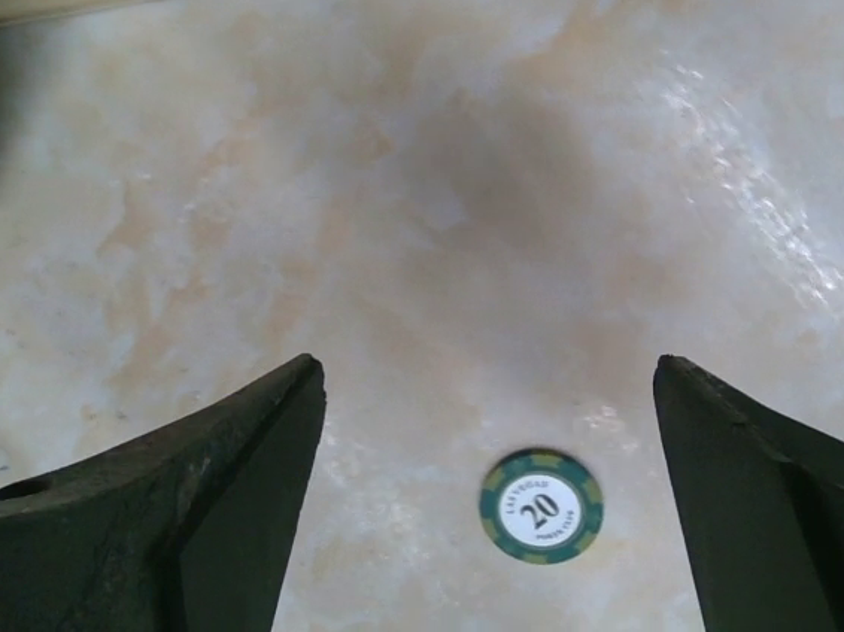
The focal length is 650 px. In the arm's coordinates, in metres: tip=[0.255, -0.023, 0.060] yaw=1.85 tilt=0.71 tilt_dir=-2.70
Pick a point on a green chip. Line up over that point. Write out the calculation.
Green chip: at (543, 494)
Spot straight below the gripper: (517, 319)
Gap right in the image: about 0.009 m
Gap up in the image: about -0.058 m
Image right, in the arm's axes = (cos(yaw), sin(yaw)) = (cos(1.85), sin(1.85)) = (-0.276, 0.961)
Image up, in the arm's axes = (-sin(yaw), cos(yaw)) = (-0.961, -0.276)
Move = gap right * image right + gap up * image up = 0.009 * (-0.276, 0.961) + (-0.058) * (-0.961, -0.276) = (0.053, 0.025) m
New position = tip + move = (0.255, -0.023) + (0.053, 0.025) = (0.308, 0.002) m
Length of the move = sqrt(0.053^2 + 0.025^2) = 0.059 m
Lined up already (within 0.02 m)? 0.059 >= 0.02, so no
